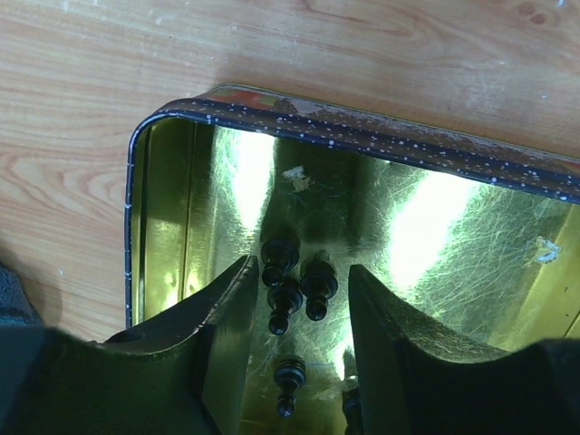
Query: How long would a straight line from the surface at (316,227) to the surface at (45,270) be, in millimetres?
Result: ~133 millimeters.
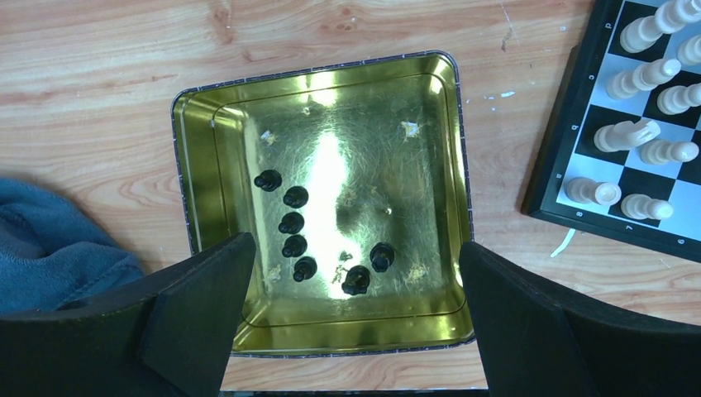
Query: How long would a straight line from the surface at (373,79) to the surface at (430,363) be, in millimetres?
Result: ~208 millimeters.
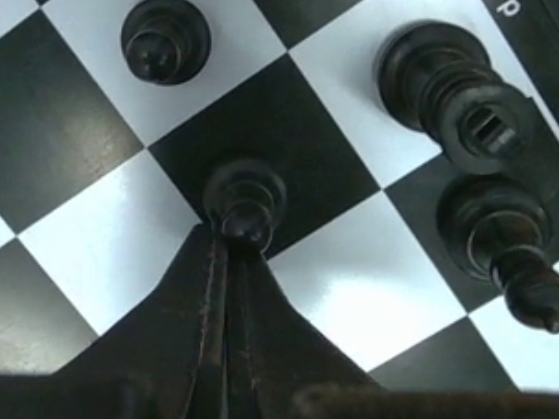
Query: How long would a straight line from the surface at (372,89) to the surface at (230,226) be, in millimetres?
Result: ~36 millimeters.
